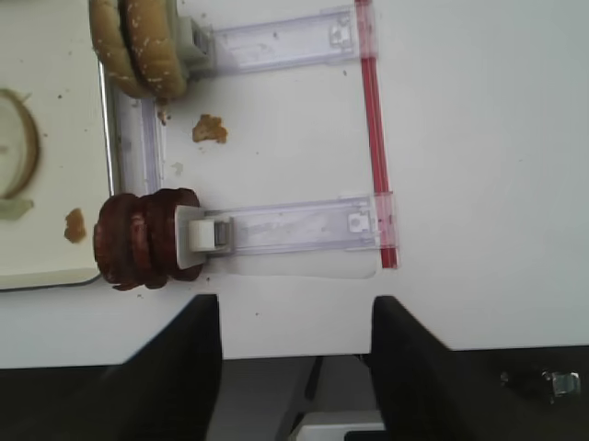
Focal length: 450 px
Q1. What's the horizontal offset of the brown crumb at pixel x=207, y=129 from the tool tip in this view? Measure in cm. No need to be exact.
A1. Left by 6 cm.

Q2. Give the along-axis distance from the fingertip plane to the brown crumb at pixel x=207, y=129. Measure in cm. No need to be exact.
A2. 22 cm.

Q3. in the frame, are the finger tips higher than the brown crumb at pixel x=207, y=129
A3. No.

